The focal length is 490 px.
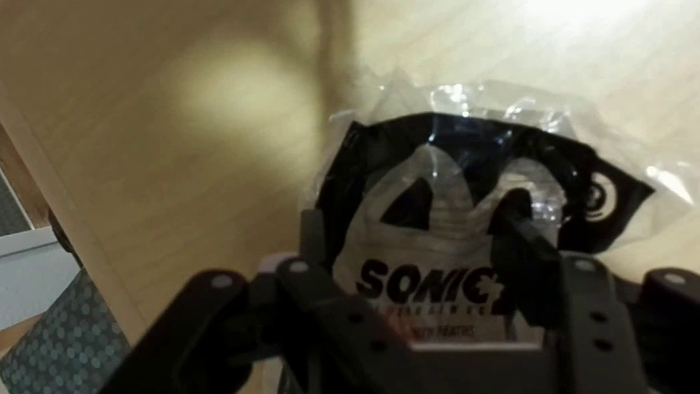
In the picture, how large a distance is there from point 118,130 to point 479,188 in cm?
16.0

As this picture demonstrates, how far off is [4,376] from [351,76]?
755 millimetres

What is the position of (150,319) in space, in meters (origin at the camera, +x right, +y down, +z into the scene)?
(-0.093, 0.057, 0.224)

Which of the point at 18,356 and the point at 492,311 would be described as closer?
the point at 492,311

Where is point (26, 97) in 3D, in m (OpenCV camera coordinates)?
(-0.156, -0.048, 0.229)

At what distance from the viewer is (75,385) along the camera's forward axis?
2.010ft

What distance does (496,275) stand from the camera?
0.551 feet

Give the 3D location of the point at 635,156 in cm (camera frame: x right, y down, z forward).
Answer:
(9.5, -1.3, 16.9)

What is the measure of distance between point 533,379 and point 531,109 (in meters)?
0.110

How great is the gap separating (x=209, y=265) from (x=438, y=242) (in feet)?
0.345

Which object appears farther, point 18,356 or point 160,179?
point 18,356

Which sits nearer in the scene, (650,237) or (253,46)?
(650,237)

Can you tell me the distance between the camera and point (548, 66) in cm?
17.4

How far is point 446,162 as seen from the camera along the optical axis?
0.156 metres

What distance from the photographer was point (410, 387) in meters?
0.076

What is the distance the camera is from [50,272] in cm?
98.1

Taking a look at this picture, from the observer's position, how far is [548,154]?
0.153 m

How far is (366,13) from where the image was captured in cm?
18.5

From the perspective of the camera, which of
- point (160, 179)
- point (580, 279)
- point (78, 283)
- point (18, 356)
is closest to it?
point (580, 279)

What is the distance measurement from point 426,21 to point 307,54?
0.047m

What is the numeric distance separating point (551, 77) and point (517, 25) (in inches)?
0.86

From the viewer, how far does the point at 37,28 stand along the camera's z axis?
222mm

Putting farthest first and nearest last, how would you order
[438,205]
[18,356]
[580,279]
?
1. [18,356]
2. [438,205]
3. [580,279]
